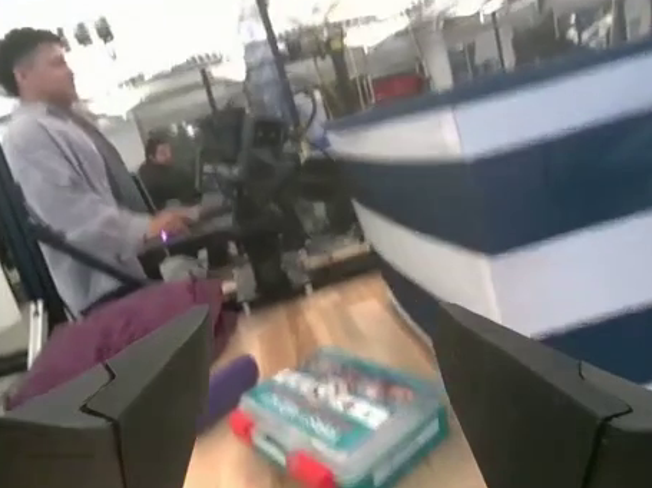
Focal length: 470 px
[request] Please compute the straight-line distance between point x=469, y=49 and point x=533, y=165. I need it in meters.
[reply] 4.984 meters
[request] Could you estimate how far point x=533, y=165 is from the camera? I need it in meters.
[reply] 0.283 meters
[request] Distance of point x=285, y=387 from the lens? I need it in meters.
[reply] 0.412 meters
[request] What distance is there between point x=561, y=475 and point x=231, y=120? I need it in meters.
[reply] 0.593 meters
